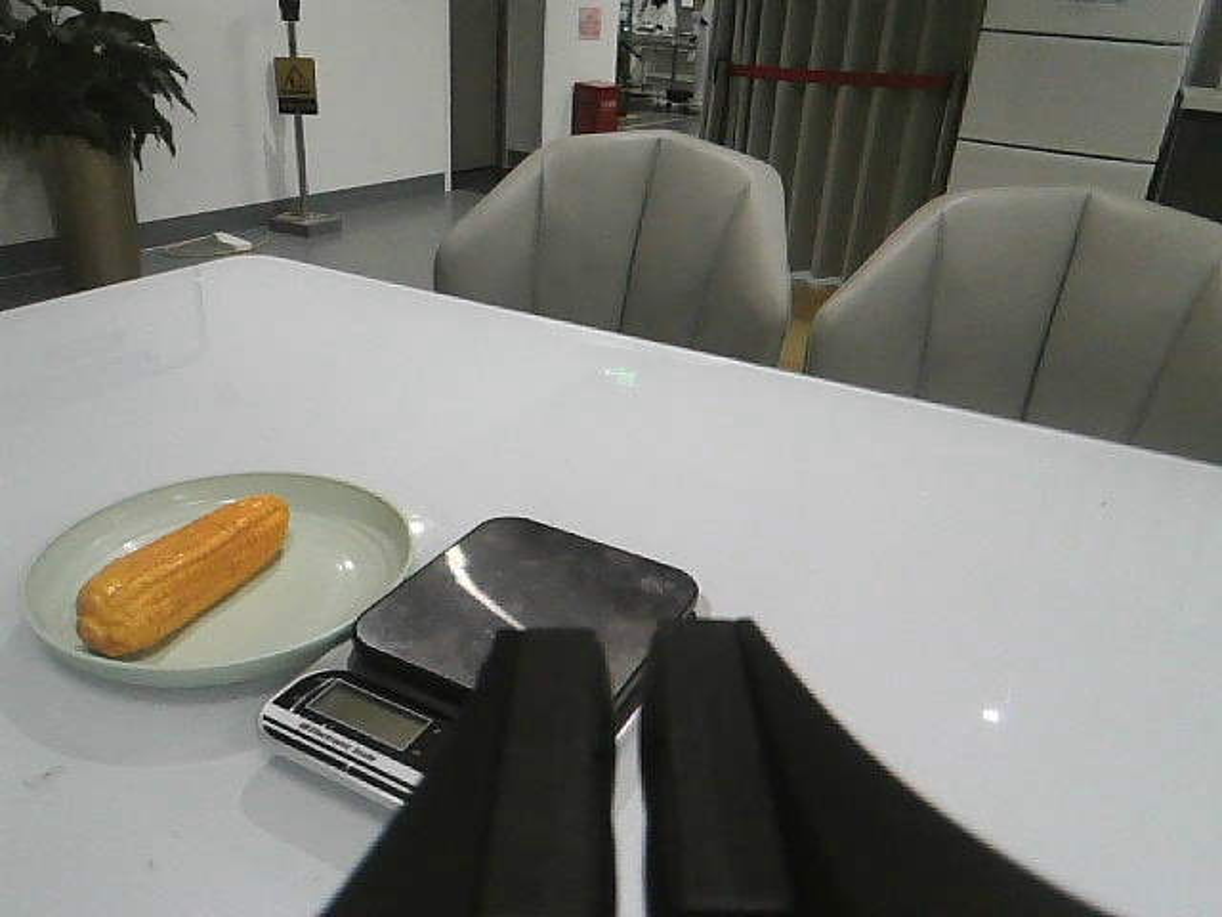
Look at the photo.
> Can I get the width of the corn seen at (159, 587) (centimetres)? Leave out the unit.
4.4
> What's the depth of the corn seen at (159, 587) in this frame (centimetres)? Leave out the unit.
46.8
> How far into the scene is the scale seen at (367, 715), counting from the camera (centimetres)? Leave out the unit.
41.8
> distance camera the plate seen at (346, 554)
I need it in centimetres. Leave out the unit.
56.1
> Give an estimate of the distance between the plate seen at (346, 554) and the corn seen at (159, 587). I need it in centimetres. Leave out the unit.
11.5
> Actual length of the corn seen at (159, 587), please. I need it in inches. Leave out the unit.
4.8
